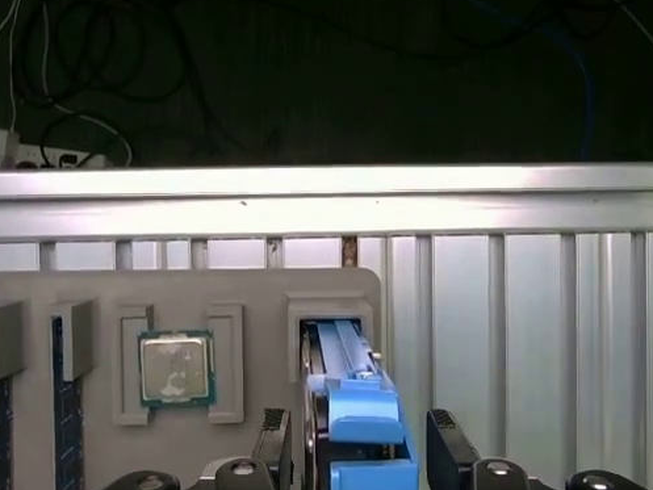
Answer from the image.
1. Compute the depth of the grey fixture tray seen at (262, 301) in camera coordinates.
270 mm
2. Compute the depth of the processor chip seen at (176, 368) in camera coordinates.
258 mm
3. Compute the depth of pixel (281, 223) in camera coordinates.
277 mm
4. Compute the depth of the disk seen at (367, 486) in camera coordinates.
121 mm
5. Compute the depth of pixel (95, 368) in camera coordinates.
267 mm
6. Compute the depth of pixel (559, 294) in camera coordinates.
283 mm
